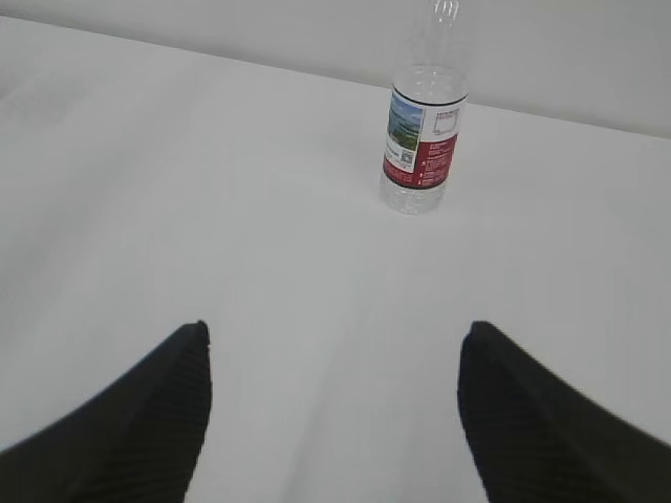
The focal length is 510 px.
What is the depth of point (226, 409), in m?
0.361
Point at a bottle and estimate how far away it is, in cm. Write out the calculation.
Pixel: (430, 93)
Endpoints: (392, 101), (462, 110)
Span in pixels = √((462 - 392)² + (110 - 101)²) = 71 px
Real span ≈ 5.8 cm
Distance from the camera = focal length × real span / span in pixels = 510 × 5.8 / 71 = 41.7 cm
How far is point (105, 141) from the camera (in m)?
0.563
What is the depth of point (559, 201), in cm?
52.4
